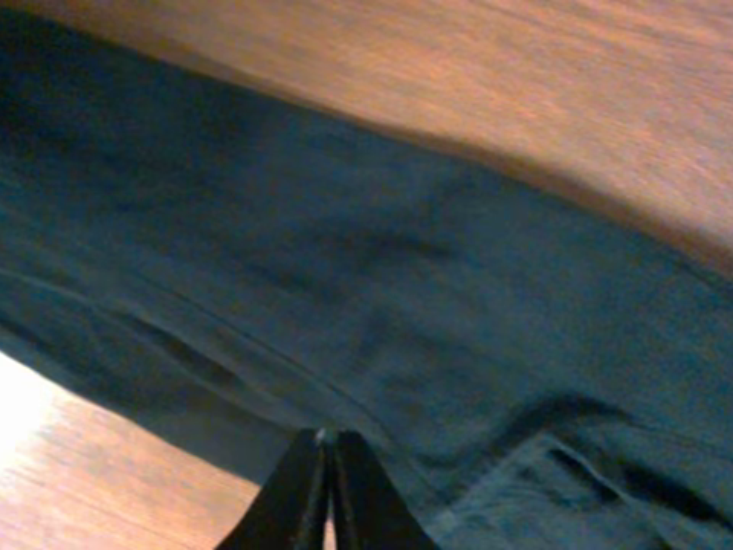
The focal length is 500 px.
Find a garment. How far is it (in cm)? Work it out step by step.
Pixel: (260, 272)
Edges: (261, 478), (382, 137)
Apparent size = sqrt((382 - 261)^2 + (478 - 137)^2) = 362 px
Physical size ≈ 14.0 cm
Depth = focal length * physical size / apparent size = 500 * 14.0 / 362 = 19.3 cm
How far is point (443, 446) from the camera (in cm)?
18.0
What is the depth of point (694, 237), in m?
0.17
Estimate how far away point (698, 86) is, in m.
0.16
